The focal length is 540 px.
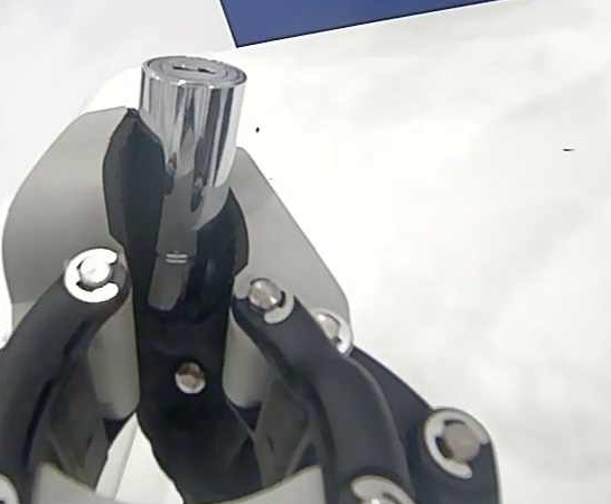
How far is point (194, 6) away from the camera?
200.2cm

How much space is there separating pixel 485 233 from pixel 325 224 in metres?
0.116

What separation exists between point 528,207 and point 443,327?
116 millimetres

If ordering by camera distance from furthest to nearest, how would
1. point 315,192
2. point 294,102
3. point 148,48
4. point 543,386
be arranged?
point 148,48 → point 294,102 → point 315,192 → point 543,386

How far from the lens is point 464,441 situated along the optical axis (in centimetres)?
8.3

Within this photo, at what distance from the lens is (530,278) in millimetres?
392

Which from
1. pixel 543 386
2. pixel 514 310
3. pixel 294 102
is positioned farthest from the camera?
pixel 294 102

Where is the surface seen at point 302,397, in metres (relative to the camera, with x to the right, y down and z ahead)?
(-0.001, 0.020, 0.081)

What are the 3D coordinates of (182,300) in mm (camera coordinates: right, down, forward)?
(-23, 10, 104)

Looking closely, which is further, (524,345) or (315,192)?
(315,192)

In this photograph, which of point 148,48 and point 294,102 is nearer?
point 294,102

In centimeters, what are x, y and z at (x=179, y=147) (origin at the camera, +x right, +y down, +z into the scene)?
(-2.2, -1.9, 9.5)

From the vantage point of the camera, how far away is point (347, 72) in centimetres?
57.0

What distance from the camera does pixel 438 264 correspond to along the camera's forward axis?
412 millimetres

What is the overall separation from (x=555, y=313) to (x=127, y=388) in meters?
0.338

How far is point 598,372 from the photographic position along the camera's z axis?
13.77 inches

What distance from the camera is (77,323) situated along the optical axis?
7.6cm

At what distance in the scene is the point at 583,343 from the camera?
1.185 feet

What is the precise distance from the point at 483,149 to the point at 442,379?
201 mm

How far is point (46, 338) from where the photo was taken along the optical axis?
73 mm

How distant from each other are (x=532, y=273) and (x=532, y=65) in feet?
0.744

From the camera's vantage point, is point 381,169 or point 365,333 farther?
point 381,169

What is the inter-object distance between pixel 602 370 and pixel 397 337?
0.366 feet
